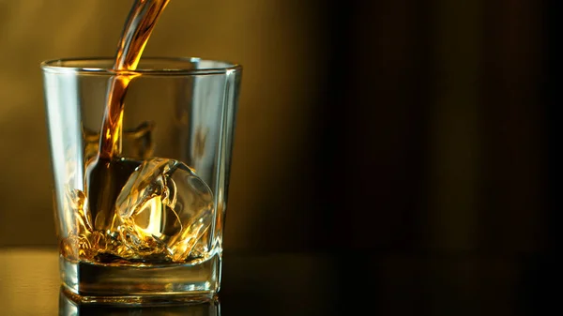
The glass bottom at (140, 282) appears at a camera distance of 0.608m.
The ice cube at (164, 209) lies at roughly 0.608m from the camera.
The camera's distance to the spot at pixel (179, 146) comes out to 0.603m.
